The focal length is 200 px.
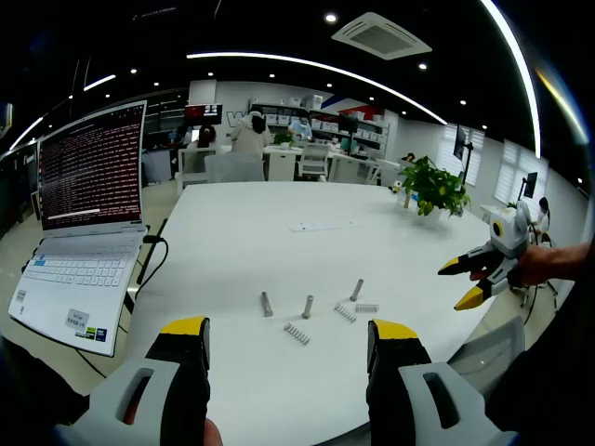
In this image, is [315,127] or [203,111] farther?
[315,127]

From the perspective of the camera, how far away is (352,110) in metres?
5.324

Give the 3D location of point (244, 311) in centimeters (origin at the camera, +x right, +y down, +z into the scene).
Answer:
(-9.6, 15.7, 35.6)

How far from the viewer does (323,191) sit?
3.617 ft

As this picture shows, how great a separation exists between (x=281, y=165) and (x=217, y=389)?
9.921 feet

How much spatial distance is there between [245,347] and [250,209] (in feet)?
1.922

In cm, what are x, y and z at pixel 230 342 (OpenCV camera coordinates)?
(-10.9, 19.2, 29.0)

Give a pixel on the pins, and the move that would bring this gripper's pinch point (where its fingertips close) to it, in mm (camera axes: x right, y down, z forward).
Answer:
(308, 306), offset (24, 77, 224)

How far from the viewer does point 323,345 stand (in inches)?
12.01

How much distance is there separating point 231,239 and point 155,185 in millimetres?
4522

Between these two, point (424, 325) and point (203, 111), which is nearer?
point (424, 325)

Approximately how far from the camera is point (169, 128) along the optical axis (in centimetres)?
426.2

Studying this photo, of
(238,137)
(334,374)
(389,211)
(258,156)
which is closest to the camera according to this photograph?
(334,374)

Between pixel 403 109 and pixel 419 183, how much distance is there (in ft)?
22.502

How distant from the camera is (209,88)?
13.976ft

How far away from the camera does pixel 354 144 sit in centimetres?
401.2

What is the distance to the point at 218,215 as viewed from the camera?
28.05 inches

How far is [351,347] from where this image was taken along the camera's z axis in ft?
0.985
